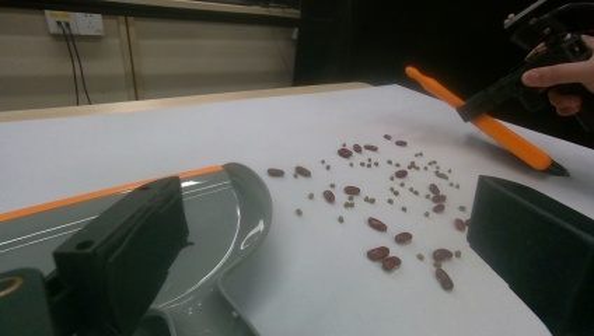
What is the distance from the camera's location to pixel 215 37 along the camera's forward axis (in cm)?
147.2

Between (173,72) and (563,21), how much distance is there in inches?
56.60

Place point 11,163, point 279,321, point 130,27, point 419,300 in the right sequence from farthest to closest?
point 130,27 → point 11,163 → point 419,300 → point 279,321

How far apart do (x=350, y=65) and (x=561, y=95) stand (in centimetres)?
119.2

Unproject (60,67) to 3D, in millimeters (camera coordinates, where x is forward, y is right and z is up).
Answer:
(1146, -899, 382)

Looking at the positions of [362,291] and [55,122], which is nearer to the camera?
[362,291]

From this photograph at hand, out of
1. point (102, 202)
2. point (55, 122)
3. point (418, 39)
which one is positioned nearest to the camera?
point (102, 202)

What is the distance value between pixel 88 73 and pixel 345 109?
1.20 metres

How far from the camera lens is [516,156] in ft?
1.26

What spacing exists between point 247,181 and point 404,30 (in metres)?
1.11

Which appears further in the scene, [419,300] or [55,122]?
[55,122]

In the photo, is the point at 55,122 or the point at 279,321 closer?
the point at 279,321

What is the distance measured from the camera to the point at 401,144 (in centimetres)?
40.2

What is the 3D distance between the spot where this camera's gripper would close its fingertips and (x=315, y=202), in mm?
158

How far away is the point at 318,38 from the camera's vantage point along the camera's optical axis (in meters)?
1.53

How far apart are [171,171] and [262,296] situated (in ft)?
0.52

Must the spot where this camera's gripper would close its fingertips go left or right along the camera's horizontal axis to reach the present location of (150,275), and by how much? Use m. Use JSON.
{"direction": "left", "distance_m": 0.044}

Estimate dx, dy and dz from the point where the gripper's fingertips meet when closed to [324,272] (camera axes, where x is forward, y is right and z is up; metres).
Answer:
(0.088, 0.008, -0.062)

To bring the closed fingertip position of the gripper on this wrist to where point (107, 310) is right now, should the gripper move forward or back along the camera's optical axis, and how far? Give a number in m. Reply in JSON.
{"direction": "back", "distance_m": 0.055}

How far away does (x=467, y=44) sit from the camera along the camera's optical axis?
888 millimetres

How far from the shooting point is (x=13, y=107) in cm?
112.1

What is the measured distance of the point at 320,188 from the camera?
290 mm

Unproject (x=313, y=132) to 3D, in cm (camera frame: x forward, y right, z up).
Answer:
(40.4, 2.1, 4.8)

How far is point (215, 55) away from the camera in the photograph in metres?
1.51

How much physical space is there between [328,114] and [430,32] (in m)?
0.76

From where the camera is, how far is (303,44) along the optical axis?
1609 mm

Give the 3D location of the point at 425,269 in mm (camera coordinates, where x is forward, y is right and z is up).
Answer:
(214, 91, -72)
